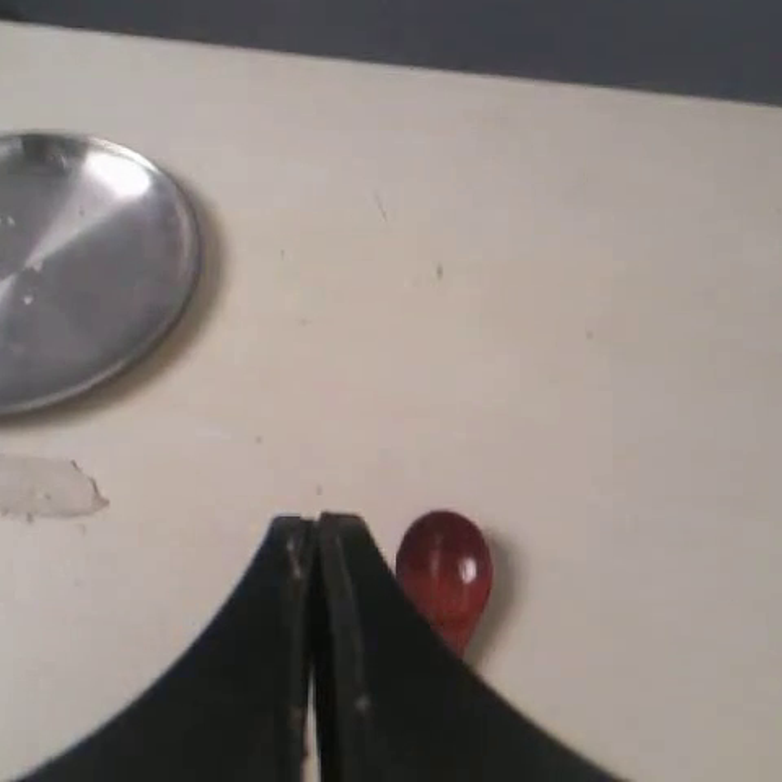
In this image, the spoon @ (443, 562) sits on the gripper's right.
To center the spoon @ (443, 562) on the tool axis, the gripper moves 0.052 meters to the right and 0.122 meters down.
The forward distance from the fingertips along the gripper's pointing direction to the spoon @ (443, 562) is 0.177 meters.
